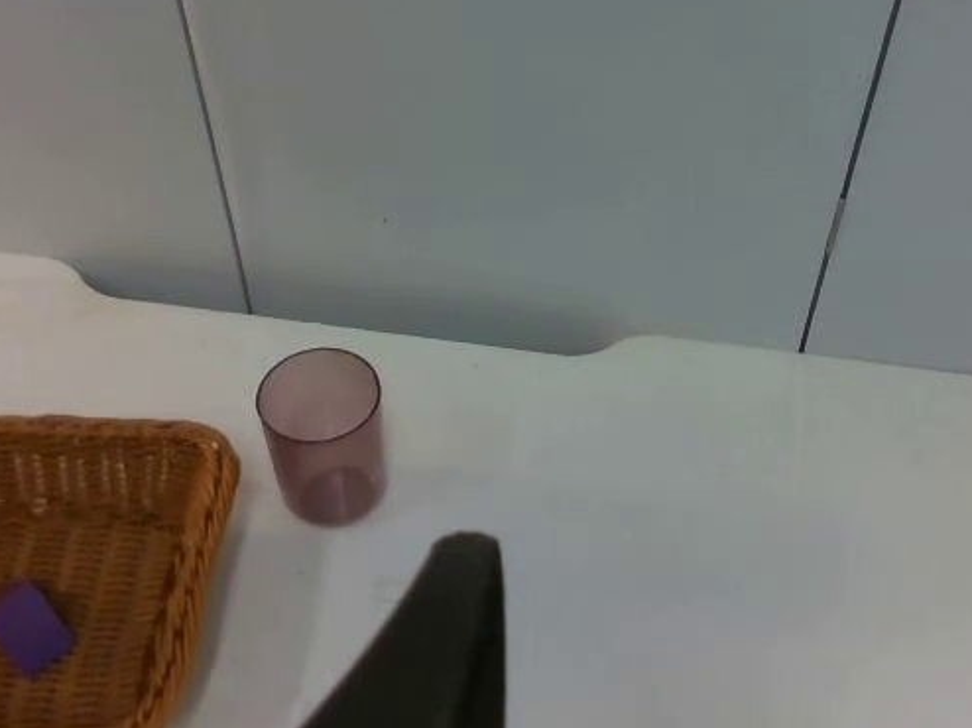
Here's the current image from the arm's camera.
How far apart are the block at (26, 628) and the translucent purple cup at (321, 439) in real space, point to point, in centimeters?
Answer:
18.1 centimeters
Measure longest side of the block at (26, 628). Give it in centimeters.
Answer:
4.7 centimeters
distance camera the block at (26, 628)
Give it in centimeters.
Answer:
63.3 centimeters
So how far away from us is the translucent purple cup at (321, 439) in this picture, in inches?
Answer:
25.2 inches
